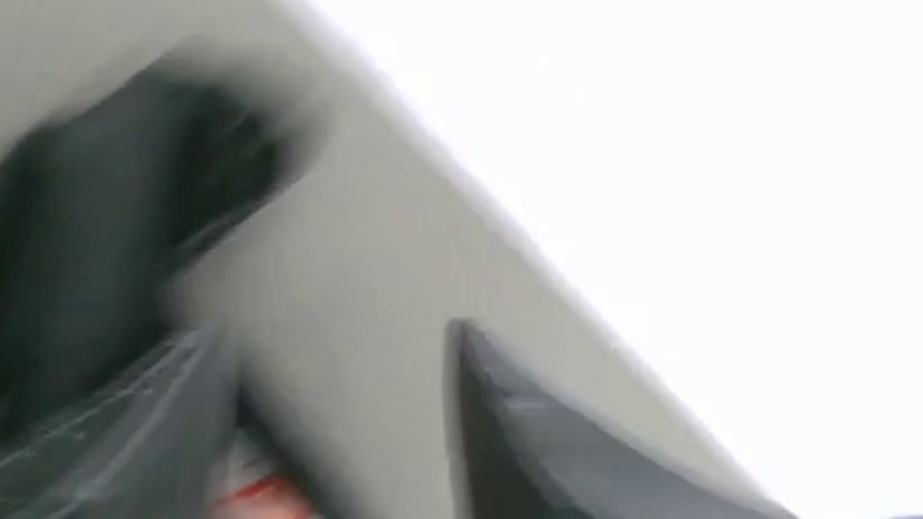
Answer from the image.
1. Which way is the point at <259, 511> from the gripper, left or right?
Pretty sure it's left.
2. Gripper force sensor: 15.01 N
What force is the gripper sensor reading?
The gripper force sensor reads 15.01 N.
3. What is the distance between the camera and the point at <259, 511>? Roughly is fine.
Close to 18 cm.
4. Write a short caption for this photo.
A blurry close-up of dark shapes against a pale surface with a bright white area beside it.
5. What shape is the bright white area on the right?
Roughly a triangle
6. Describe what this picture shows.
The picture is badly blurred and shows a beige-grey surface with a dark object on the left, grey pointed shapes along the bottom, a bit of red near the bottom edge, and a bright white area at the upper right.
